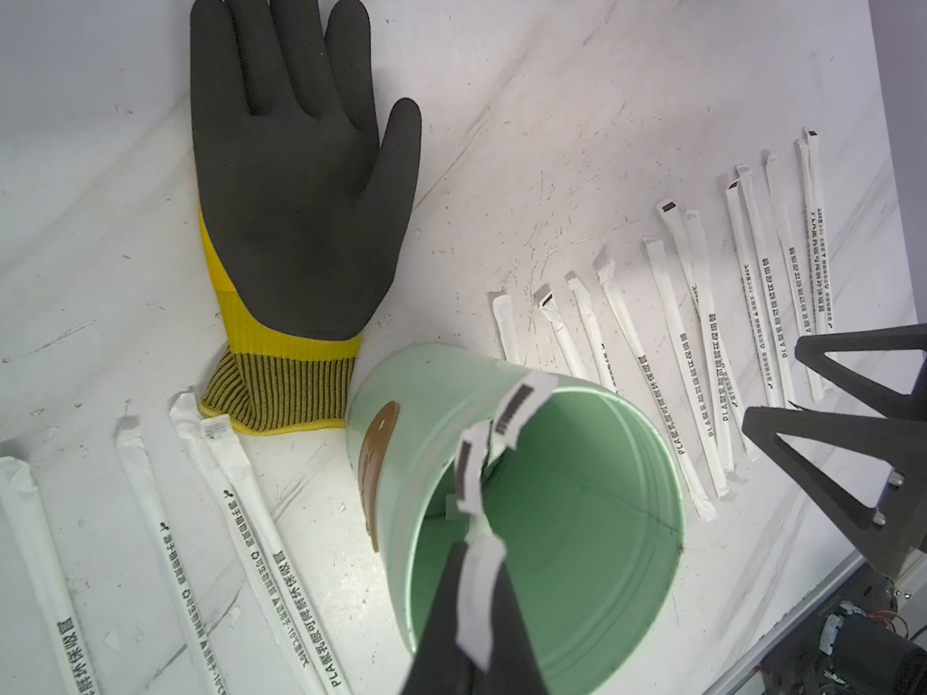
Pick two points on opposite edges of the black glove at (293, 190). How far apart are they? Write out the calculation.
Actual size ~ 10.8 cm
Opposite edges: (200, 194), (414, 186)
Apparent size = sqrt((414 - 200)**2 + (194 - 186)**2) = 214 px
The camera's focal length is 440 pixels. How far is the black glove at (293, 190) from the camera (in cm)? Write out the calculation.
Depth = focal length * actual size / apparent size = 440 * 10.8 / 214 = 22.2 cm
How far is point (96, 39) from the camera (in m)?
0.22
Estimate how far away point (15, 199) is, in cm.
20.7
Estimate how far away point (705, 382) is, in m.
0.38
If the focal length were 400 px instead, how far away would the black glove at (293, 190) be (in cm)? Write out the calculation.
Depth = focal length * actual size / apparent size = 400 * 10.8 / 214 = 20.2 cm
